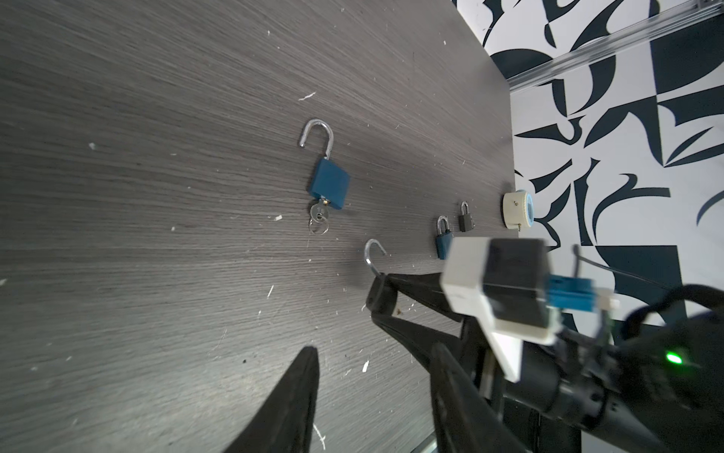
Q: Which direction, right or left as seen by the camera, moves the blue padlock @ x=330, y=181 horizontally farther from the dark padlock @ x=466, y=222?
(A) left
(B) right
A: (A) left
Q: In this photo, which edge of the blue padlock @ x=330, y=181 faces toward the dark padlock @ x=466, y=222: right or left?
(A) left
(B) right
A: (B) right
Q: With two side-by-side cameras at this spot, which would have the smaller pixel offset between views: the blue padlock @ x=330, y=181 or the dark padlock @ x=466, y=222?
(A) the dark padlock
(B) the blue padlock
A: (A) the dark padlock
